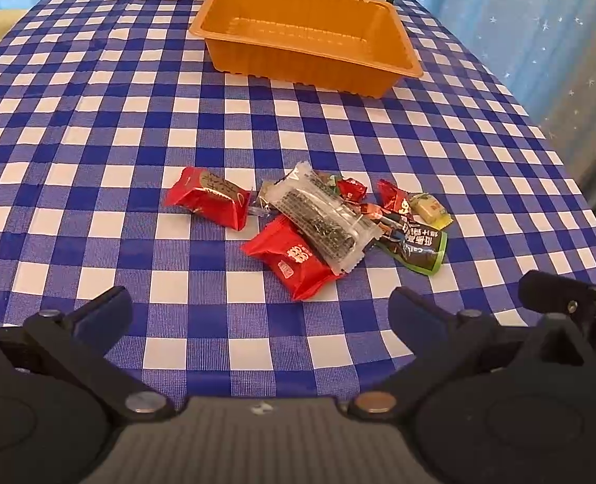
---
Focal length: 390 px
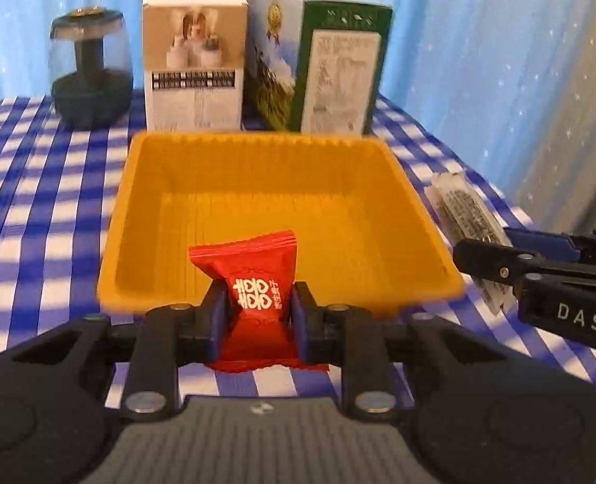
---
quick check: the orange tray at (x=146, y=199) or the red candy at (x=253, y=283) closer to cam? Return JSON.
{"estimate": "red candy"}
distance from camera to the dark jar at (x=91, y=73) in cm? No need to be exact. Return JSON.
{"estimate_cm": 46}
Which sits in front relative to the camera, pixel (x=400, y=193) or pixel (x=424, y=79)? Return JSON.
{"estimate": "pixel (x=400, y=193)"}
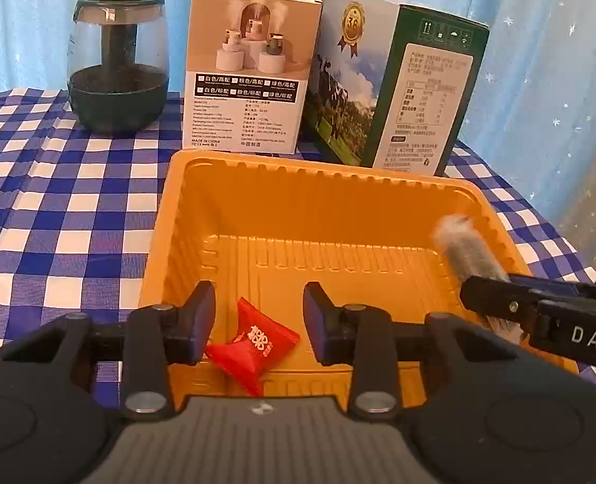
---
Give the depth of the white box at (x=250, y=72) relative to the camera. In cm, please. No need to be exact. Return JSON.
{"estimate_cm": 38}
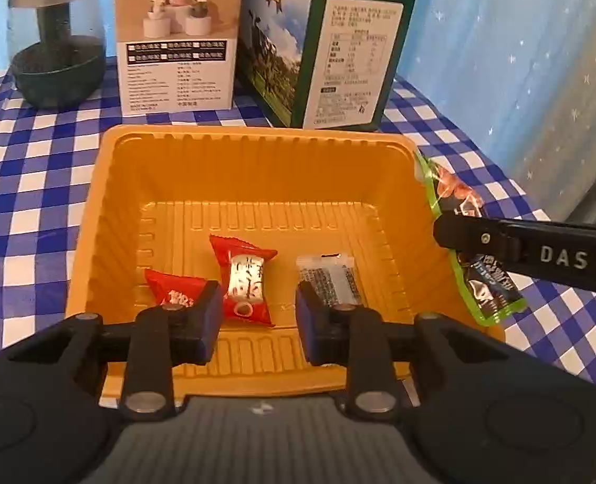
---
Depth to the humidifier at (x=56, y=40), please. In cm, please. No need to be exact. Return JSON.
{"estimate_cm": 34}
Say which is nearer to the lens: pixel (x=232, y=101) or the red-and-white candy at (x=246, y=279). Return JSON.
{"estimate": "red-and-white candy at (x=246, y=279)"}
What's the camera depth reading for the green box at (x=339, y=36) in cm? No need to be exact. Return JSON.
{"estimate_cm": 34}
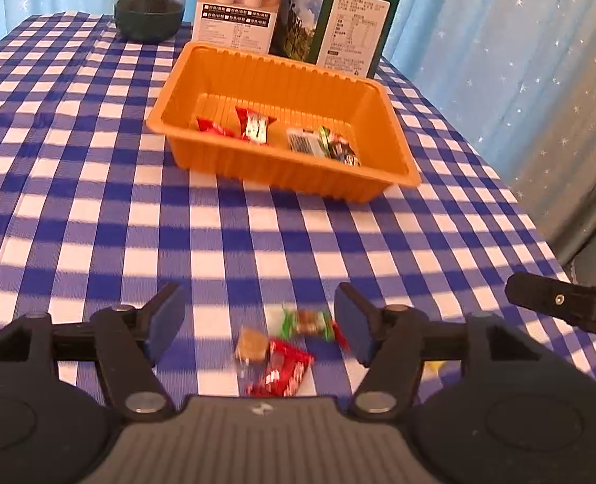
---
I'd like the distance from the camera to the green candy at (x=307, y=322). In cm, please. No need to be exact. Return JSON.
{"estimate_cm": 30}
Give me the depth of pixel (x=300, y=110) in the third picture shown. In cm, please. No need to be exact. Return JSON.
{"estimate_cm": 42}
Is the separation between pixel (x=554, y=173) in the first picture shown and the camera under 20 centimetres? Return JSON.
{"estimate": false}
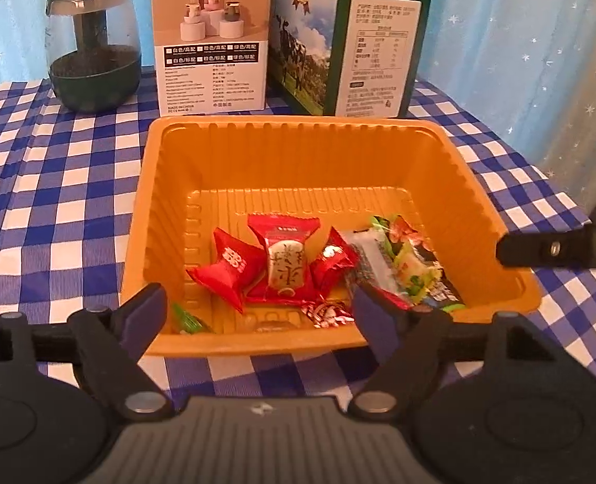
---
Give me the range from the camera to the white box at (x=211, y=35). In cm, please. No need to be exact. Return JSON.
{"estimate_cm": 38}
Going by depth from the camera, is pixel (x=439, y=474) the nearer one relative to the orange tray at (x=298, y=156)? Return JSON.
{"estimate": true}
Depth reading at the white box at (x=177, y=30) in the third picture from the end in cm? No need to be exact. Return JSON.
{"estimate_cm": 35}
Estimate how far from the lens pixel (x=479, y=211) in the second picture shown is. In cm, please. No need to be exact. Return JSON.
{"estimate_cm": 20}
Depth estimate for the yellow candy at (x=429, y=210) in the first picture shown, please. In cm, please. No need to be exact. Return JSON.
{"estimate_cm": 35}
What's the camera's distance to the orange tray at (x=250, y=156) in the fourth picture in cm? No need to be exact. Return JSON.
{"estimate_cm": 32}
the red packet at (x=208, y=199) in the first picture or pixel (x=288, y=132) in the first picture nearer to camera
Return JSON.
{"estimate": "red packet at (x=208, y=199) in the first picture"}
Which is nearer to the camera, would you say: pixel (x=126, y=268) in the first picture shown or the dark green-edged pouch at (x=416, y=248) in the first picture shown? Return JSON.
{"estimate": "pixel (x=126, y=268) in the first picture shown"}
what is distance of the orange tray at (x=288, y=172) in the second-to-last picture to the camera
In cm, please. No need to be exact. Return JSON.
{"estimate_cm": 38}
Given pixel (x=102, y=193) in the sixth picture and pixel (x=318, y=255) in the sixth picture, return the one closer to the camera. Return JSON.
{"estimate": "pixel (x=318, y=255) in the sixth picture"}
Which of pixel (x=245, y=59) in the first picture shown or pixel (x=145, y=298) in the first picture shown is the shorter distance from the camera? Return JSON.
{"estimate": "pixel (x=145, y=298) in the first picture shown"}
